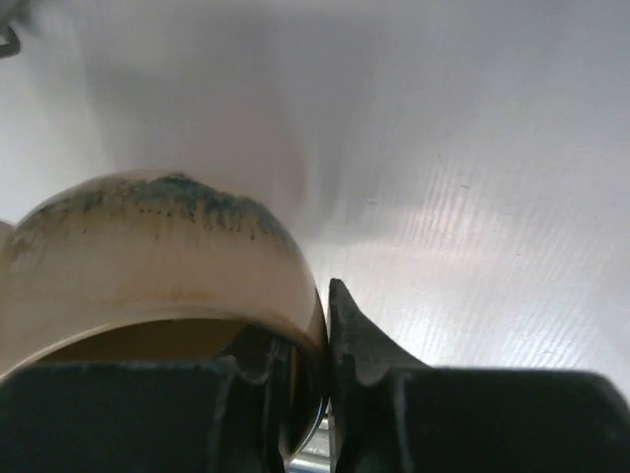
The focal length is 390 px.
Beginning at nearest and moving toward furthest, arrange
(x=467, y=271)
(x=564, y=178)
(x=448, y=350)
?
1. (x=564, y=178)
2. (x=467, y=271)
3. (x=448, y=350)

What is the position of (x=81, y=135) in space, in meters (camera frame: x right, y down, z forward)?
(-0.100, -0.043, 0.160)

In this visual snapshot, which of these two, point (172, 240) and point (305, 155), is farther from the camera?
point (305, 155)

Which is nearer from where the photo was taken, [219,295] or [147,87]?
[219,295]

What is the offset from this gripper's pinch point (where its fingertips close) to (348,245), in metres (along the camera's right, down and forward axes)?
(0.015, -0.013, 0.019)

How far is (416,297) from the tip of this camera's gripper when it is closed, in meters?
0.056

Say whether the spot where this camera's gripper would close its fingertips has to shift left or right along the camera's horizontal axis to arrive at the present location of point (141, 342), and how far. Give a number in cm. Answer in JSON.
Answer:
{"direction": "left", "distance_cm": 6.1}

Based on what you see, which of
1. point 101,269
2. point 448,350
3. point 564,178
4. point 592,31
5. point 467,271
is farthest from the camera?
point 448,350

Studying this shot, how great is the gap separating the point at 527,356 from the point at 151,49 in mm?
211

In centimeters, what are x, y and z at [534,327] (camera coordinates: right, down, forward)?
(10.0, 4.2, 17.7)

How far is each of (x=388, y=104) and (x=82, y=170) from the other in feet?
0.443

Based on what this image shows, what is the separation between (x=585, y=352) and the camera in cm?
17.9

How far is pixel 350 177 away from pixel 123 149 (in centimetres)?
9.6

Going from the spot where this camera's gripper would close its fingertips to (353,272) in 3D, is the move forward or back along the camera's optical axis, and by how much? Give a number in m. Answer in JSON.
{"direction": "forward", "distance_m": 0.026}

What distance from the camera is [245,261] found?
92 mm

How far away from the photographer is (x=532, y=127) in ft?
0.435

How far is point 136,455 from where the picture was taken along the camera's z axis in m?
0.030

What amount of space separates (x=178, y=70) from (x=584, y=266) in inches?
6.99

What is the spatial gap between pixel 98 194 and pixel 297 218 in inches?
3.26

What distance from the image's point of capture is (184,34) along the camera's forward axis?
13.4 cm

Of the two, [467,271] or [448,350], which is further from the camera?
[448,350]

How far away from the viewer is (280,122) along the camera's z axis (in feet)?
0.476

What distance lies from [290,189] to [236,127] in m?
0.032

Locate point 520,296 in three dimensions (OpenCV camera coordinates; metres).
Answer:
(0.089, 0.026, 0.169)

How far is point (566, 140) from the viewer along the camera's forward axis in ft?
0.437

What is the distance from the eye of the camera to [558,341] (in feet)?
0.586

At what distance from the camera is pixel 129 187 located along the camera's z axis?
100 mm
